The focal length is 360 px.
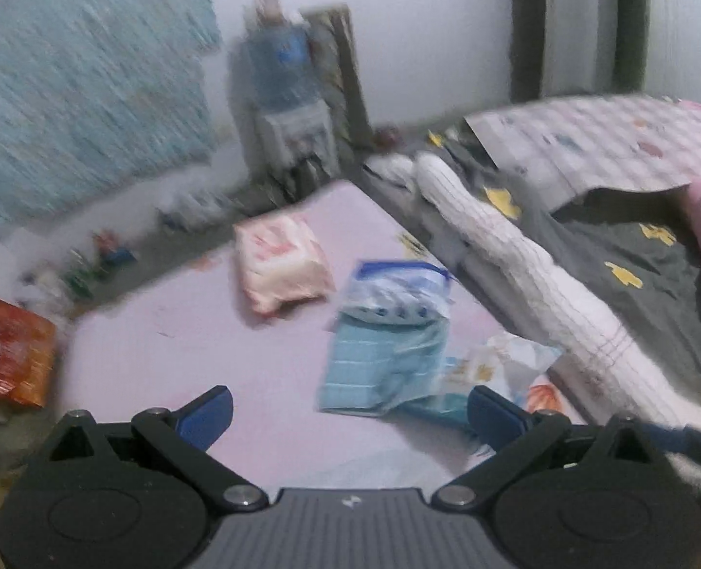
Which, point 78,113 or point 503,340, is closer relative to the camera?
point 503,340

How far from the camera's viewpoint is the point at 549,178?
49.4 cm

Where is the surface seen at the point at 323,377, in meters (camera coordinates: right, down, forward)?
(-0.031, 0.108, 0.414)

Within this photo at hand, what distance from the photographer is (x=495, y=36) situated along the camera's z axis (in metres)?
1.800

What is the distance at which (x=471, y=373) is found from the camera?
1.025 feet

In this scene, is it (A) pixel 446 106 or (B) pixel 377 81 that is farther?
(A) pixel 446 106

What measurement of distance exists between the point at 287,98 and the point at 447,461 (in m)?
1.442

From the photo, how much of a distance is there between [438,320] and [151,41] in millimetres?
1562

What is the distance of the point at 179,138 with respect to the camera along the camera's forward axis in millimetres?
1414

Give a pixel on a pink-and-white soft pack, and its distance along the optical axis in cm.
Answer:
(281, 265), 48.0 cm

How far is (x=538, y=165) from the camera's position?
20.35 inches

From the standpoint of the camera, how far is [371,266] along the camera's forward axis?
18.43 inches

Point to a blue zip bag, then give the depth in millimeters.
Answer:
(398, 289), 414 millimeters

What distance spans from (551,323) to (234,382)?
386mm

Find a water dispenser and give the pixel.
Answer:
[286, 95]

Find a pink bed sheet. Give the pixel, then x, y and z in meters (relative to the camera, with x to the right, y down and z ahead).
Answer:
(191, 343), at (-0.226, 0.082, 0.480)

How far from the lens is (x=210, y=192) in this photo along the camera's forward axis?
1.615 metres

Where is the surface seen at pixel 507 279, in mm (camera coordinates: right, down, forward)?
(196, -8, 426)

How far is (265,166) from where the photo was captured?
167.9 centimetres

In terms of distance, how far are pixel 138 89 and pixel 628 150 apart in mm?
1665

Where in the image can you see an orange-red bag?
[4, 350]

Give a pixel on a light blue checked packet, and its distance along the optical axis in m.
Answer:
[379, 362], 0.402 m

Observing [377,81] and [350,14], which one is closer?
[350,14]
